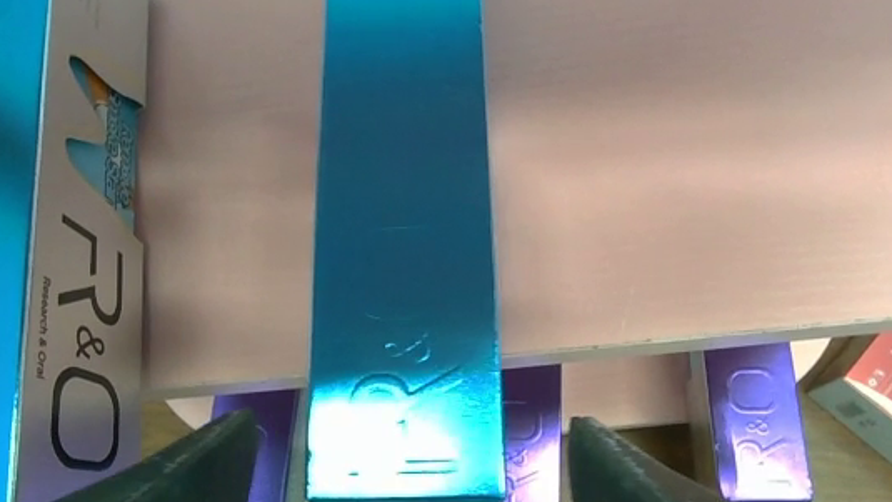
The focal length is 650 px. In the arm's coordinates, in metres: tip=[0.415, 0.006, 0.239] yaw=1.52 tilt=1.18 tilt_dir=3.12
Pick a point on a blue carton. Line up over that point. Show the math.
Blue carton: pixel (404, 251)
Where the gripper would land: (410, 429)
Offset right in the picture ≈ 0.000 m
Offset up in the picture ≈ 0.036 m
Picture right, in the arm's axes = (cos(yaw), sin(yaw)) = (cos(1.52), sin(1.52)) = (0.051, 0.999)
Picture up, in the arm's axes = (-sin(yaw), cos(yaw)) = (-0.999, 0.051)
Move = offset right · picture right + offset up · picture up = 0.000 · (0.051, 0.999) + 0.036 · (-0.999, 0.051) = (-0.036, 0.002) m
Goal = tip + move = (0.415, 0.006) + (-0.036, 0.002) = (0.379, 0.008) m
Length of the move = √((-0.036)² + 0.002²) = 0.036 m
Lined up before moving (within 0.02 m)? 0.036 ≥ 0.02, so no
